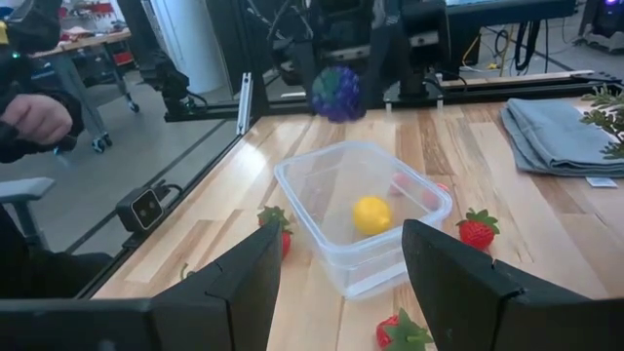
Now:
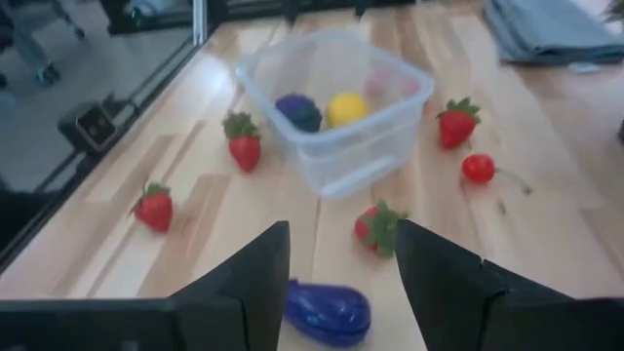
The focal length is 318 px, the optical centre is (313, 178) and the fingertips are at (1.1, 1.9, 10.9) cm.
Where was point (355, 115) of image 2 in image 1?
[379, 218]
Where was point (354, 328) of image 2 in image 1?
out of view
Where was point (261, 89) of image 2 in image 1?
[295, 191]
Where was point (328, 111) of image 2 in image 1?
[354, 212]
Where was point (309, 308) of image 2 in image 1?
out of view
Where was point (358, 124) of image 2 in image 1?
[382, 237]
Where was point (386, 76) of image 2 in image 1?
[409, 187]
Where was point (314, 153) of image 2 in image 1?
[341, 261]
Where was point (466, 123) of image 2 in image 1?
[485, 233]
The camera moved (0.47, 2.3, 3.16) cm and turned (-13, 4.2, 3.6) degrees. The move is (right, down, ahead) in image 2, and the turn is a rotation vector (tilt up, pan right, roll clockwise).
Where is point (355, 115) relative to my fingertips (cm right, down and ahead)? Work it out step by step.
Same point in image 1: (379, 218)
Lens distortion: small
Without the rotation = (379, 218) rotated by (13, -4.2, -3.6) degrees = (355, 142)
Disparity in y = 142 − 115 = 27 px
Pixels from centre = 142 − 178 = -36 px
Depth = (focal length × move down − pixels from centre × move ahead) / disparity = (318 × 2.3 − (-36) × 3.16) / 27 = (731.4 − (-113.76)) / 27 = 845.16 / 27 = 31.3 cm
Right of the camera = (x − centre x) × depth / focal length = (355 − 313) × 31.3 / 318 = 4.1 cm
Down from the camera = (y − centre y) × depth / focal length = (115 − 178) × 31.3 / 318 = -6.2 cm
From the fingertips = (right, down, depth) − fingertips = (4.1, -6.2, 31.3) − (1.1, 1.9, 10.9) = (3.0, -8.1, 20.4) cm
Between the fingers? no
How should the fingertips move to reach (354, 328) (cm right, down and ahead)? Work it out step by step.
Same point in image 1: out of view, so can't triangulate
Depth by eye ≈ 17.3 cm
Right of the camera = (x − centre x) × depth / focal length = (354 − 313) × 17.3 / 318 = 2.2 cm
Down from the camera = (y − centre y) × depth / focal length = (328 − 178) × 17.3 / 318 = 8.2 cm
From the fingertips = (right, down, depth) − fingertips = (2.2, 8.2, 17.3) − (1.1, 1.9, 10.9) = (1.1, 6.3, 6.4) cm
Between the fingers? no
